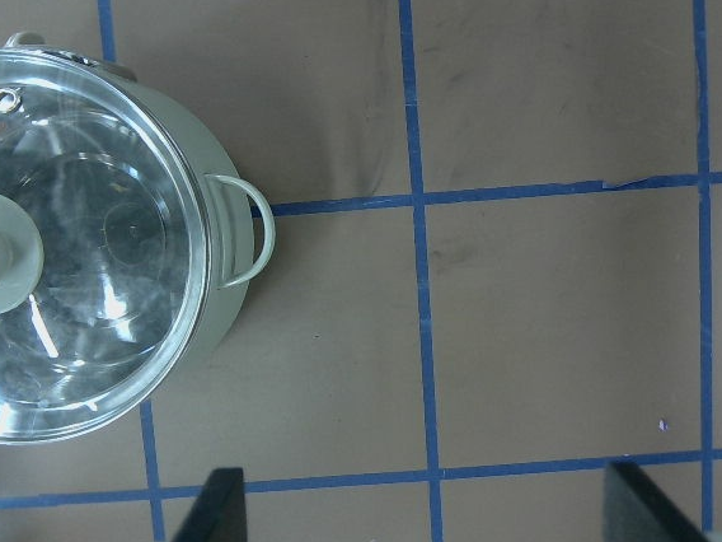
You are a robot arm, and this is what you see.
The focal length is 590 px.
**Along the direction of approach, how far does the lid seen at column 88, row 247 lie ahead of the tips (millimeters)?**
Around 214 mm

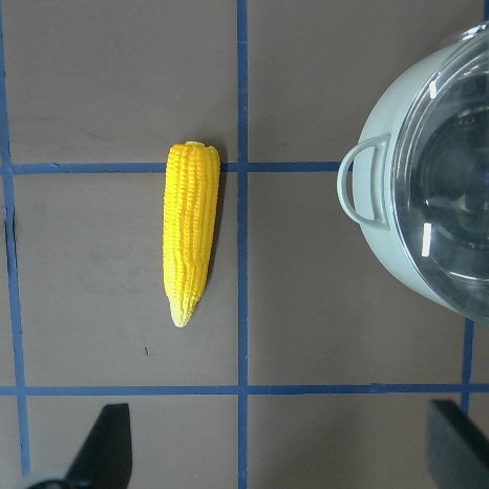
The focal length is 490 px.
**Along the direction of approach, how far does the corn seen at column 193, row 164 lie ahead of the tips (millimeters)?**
Around 296 mm

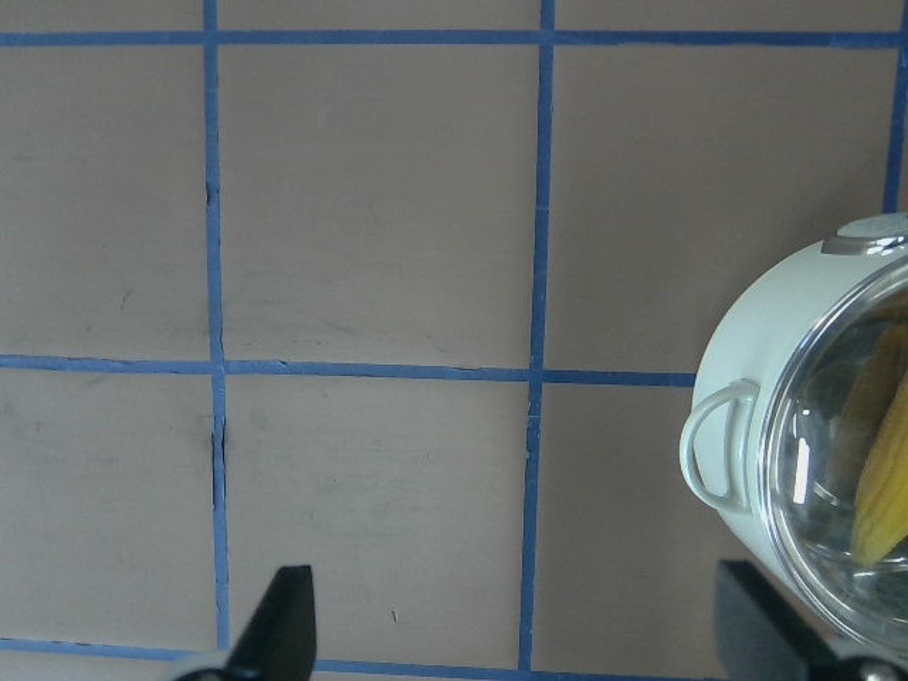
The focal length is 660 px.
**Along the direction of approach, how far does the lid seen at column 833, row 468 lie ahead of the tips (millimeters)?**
Around 271 mm

